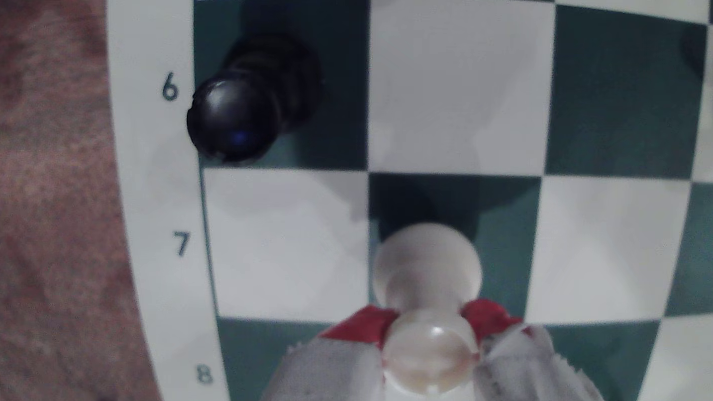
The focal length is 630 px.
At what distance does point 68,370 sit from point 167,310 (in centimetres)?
4.7

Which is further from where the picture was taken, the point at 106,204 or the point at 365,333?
the point at 106,204

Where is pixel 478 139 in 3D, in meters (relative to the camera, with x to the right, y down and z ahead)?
(0.024, -0.012, 0.124)

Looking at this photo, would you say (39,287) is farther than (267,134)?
Yes

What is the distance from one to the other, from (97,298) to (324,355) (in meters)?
0.083

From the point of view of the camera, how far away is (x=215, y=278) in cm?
13.9

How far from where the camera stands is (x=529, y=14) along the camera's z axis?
0.114 metres

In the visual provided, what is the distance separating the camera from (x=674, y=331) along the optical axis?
0.138 metres

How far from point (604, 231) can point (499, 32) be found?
5.0 cm

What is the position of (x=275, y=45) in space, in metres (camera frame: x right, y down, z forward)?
(-0.016, -0.029, 0.114)

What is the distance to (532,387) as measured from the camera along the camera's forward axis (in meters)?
0.080

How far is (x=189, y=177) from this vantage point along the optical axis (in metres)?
0.131

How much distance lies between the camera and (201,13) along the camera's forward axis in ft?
0.386

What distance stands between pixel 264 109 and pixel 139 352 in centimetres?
9.2

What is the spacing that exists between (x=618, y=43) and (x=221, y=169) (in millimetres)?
87

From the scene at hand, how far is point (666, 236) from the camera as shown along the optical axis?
129 millimetres

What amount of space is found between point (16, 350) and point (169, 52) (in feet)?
0.353

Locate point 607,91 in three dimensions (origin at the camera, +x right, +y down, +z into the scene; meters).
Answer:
(0.051, -0.023, 0.118)

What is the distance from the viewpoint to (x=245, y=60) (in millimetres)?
109

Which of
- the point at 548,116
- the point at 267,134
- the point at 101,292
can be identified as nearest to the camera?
the point at 267,134

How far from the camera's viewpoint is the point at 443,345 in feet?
0.316

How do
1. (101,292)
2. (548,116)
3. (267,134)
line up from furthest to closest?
(101,292) > (548,116) > (267,134)

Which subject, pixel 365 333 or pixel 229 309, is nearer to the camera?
pixel 365 333
